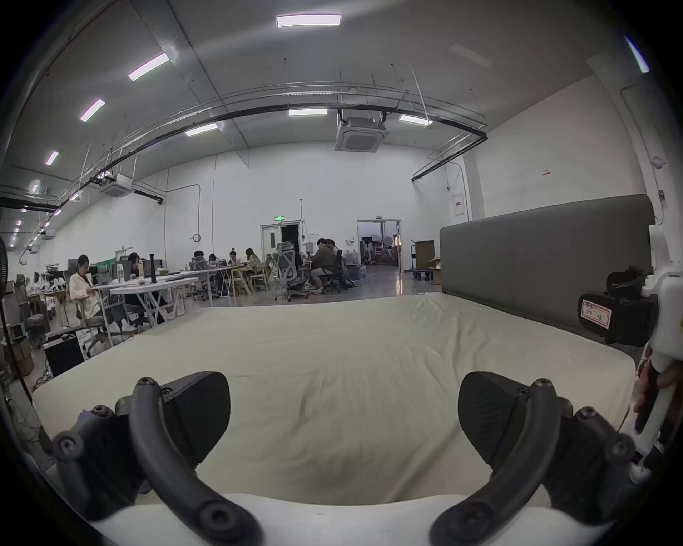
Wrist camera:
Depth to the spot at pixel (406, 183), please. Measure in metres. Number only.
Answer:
7.44
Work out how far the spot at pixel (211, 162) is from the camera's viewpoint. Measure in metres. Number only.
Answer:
6.27
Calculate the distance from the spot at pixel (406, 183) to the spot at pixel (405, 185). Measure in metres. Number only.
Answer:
0.12
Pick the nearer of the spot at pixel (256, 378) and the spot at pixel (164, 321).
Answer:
spot at pixel (256, 378)
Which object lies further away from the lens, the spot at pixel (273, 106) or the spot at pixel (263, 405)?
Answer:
spot at pixel (273, 106)
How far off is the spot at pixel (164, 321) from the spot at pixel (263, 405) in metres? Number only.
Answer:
1.19
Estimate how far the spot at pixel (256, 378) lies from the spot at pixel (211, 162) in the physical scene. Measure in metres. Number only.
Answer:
8.94
